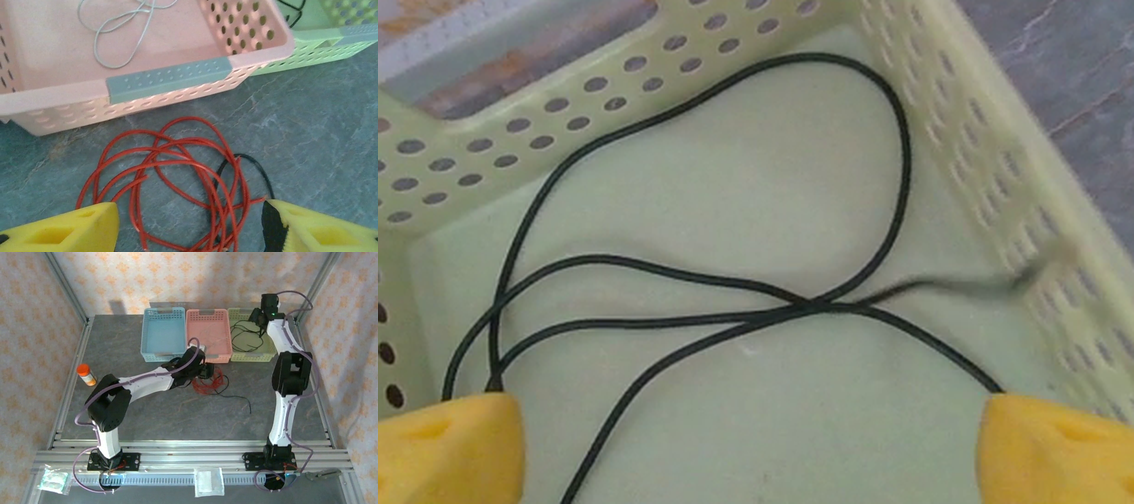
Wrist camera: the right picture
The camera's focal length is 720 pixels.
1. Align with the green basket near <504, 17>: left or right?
Left, as far as I can tell.
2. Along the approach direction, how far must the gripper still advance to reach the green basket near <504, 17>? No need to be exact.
Roughly 12 cm ahead of the tips.
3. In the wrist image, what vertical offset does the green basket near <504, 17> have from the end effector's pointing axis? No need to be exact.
You need 2 cm up.
